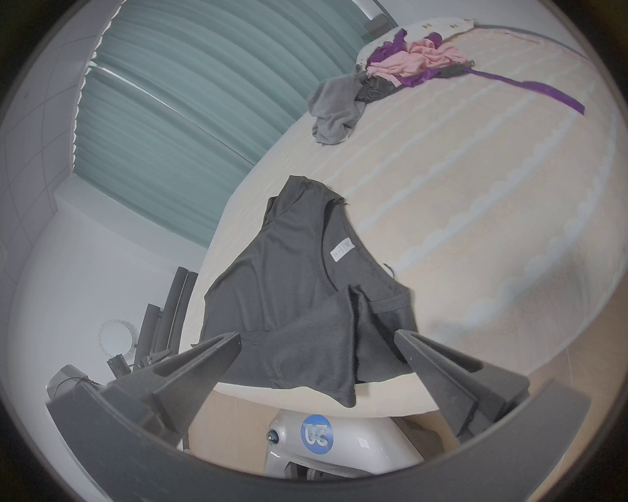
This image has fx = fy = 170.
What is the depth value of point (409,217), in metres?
~0.172 m
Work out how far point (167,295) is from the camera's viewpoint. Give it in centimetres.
~179.2 cm
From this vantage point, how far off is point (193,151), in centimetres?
~134.5 cm
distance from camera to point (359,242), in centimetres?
~20.7 cm
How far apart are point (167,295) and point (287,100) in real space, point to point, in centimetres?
~263.2 cm
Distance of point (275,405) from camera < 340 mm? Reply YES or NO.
YES
